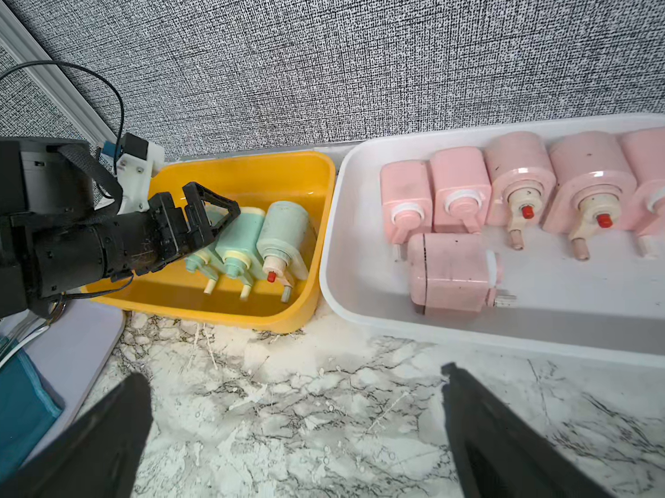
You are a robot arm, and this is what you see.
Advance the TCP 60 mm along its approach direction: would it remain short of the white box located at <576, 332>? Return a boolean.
true
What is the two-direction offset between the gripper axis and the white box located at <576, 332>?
The gripper should go 10.3 in to the right and 4.9 in down.
